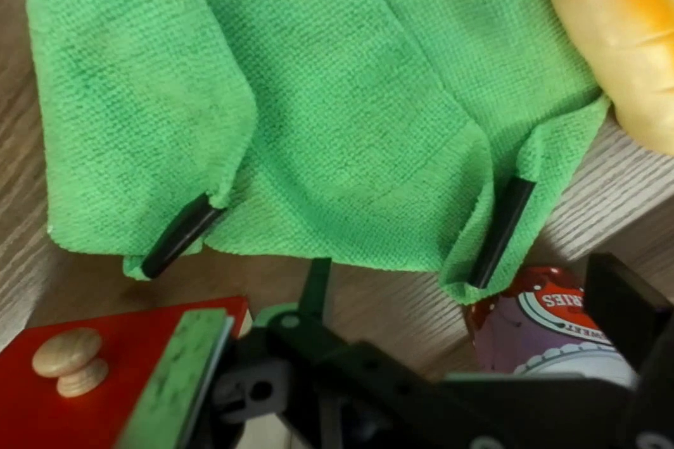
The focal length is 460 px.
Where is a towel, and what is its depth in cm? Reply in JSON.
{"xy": [347, 111], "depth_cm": 17.7}
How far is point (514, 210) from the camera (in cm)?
19.1
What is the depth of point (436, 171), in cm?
19.2
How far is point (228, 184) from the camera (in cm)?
15.5
